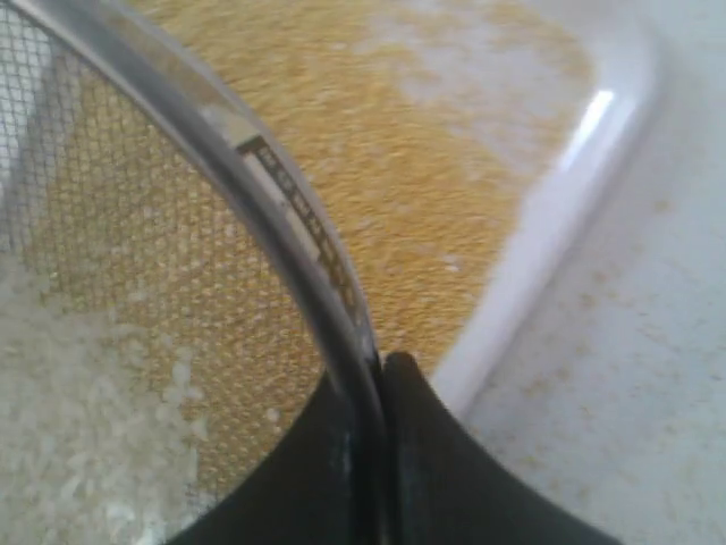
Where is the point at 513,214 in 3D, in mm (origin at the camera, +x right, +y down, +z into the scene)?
(51, -12, 187)

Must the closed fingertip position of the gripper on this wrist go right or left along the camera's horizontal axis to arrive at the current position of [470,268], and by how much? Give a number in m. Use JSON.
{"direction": "right", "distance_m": 0.035}

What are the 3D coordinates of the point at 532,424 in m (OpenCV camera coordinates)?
(0.064, 0.065, 0.211)

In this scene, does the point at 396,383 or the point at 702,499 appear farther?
the point at 702,499

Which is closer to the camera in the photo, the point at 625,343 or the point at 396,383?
the point at 396,383

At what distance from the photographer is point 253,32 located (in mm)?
184

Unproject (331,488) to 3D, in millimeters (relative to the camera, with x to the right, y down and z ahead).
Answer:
(-4, 30, 71)

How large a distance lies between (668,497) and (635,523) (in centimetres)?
1.6

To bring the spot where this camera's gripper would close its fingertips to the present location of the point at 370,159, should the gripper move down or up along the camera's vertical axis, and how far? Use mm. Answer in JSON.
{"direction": "up", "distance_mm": 63}

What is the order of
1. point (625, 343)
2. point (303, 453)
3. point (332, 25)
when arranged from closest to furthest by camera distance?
point (303, 453)
point (332, 25)
point (625, 343)

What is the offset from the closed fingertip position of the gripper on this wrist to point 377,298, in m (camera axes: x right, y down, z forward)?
(0.004, -0.017, 0.071)

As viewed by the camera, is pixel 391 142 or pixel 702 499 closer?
pixel 391 142

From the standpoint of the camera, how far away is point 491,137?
0.184m

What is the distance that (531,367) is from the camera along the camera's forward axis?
0.207 metres

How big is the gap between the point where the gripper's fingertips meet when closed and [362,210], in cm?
8.1

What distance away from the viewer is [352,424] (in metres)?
0.088

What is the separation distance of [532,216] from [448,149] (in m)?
0.037

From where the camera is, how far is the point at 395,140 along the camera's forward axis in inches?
7.19

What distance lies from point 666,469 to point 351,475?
0.180m

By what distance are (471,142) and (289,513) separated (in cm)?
14.2

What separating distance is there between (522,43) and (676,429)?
0.482ft

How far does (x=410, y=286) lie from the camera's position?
19.0 centimetres

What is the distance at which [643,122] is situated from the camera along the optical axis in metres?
0.187

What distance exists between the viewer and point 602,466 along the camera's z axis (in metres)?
0.210

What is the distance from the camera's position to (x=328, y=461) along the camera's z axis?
7.7 cm

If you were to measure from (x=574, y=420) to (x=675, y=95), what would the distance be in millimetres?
118

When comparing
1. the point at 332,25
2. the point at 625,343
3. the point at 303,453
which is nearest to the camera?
the point at 303,453
